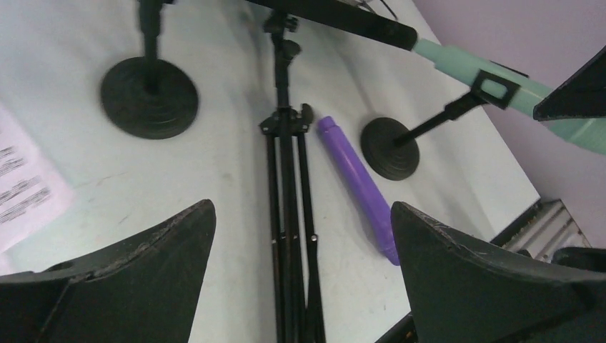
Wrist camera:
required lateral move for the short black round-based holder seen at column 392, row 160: right
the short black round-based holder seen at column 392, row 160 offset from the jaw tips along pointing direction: 0.243 m
